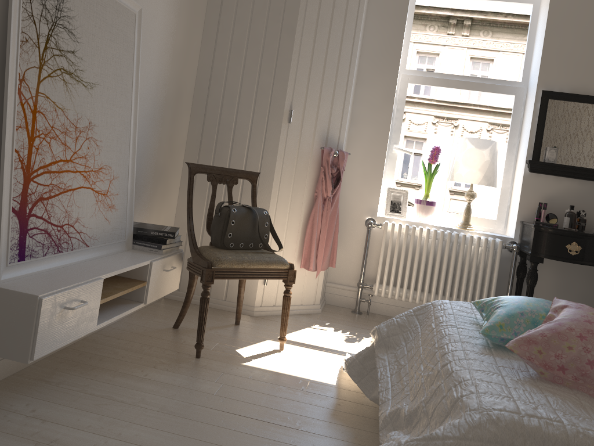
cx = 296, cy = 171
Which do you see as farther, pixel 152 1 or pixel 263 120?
pixel 263 120

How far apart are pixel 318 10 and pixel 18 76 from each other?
6.72 feet

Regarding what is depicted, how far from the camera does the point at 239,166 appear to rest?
324cm

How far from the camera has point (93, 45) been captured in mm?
2088

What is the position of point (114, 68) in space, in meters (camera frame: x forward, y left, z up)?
(2.25, 0.80, 0.45)

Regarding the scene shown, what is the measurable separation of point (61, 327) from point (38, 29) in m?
1.01

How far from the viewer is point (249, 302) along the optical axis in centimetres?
320

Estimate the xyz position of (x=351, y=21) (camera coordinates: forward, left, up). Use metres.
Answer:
(3.44, -0.37, 1.00)

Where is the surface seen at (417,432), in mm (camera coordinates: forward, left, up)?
(1283, -302, -653)

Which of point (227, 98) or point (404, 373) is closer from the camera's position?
point (404, 373)

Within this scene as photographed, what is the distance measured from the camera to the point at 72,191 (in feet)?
6.51

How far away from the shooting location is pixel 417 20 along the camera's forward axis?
3983 millimetres

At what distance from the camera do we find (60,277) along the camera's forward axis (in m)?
1.78

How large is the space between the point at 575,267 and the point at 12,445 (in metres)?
3.37

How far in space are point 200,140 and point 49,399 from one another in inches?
71.0

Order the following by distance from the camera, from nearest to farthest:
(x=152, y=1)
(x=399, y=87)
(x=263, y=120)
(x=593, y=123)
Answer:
(x=152, y=1)
(x=263, y=120)
(x=593, y=123)
(x=399, y=87)

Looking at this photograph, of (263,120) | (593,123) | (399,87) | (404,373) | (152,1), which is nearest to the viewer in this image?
(404,373)

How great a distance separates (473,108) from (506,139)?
0.33m

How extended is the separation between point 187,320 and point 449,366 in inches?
74.6

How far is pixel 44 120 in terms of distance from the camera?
1.81 meters

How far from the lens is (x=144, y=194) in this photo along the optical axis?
2.84m

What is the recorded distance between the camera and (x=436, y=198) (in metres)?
3.90
